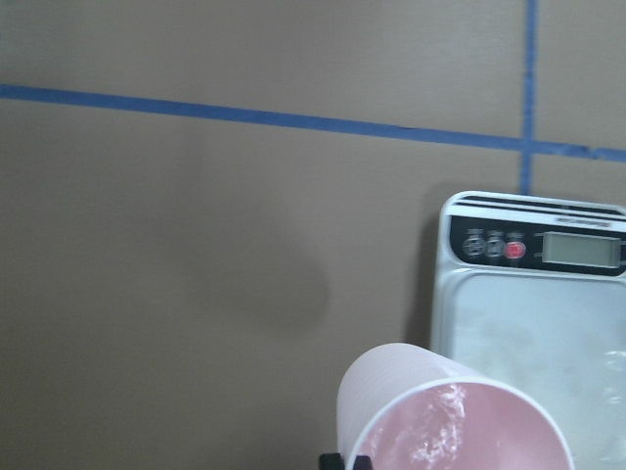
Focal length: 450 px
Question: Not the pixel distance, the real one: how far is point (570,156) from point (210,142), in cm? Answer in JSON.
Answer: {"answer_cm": 27.2}

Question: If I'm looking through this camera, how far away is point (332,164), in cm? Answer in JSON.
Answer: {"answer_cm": 33.2}

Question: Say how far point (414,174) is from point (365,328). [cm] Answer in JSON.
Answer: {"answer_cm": 11.8}

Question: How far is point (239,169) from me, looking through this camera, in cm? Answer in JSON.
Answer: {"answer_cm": 32.6}

